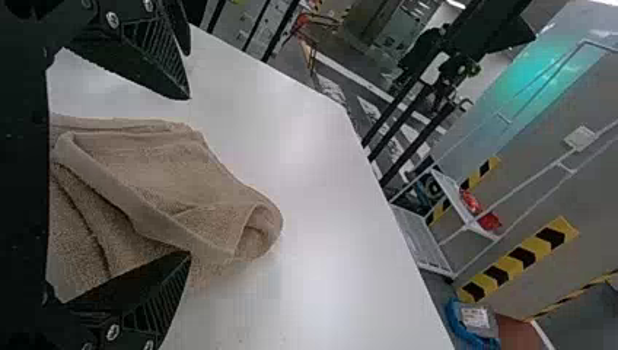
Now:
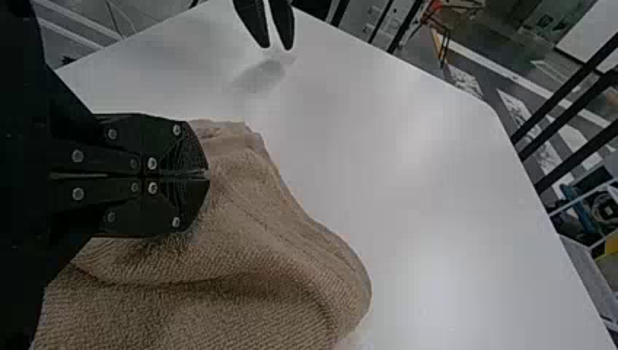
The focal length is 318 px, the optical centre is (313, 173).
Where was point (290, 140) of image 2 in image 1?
[201, 129]
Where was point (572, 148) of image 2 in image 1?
[410, 141]
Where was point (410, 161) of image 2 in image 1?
[287, 144]
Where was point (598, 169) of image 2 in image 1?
[428, 157]
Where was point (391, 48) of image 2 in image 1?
[265, 56]
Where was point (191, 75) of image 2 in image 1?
[111, 77]
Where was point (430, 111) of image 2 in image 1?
[300, 110]
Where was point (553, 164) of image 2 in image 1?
[400, 156]
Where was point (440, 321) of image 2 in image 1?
[312, 232]
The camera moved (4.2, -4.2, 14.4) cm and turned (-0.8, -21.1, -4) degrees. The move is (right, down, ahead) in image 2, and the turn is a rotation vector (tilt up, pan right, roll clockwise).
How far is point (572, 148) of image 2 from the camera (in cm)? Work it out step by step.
Same point in image 1: (410, 141)
Lens distortion: small
Corrected for the turn = (410, 141) rotated by (0.8, 21.1, 4) degrees = (565, 142)
Disparity in x = 565 - 572 = -7 px, too small to triangulate
Depth by eye ≈ 340.1 cm
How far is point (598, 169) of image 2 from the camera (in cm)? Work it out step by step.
Same point in image 1: (428, 157)
Lens distortion: small
Corrected for the turn = (428, 157) rotated by (0.8, 21.1, 4) degrees = (591, 163)
Disparity in x = 591 - 598 = -7 px, too small to triangulate
Depth by eye ≈ 213.0 cm
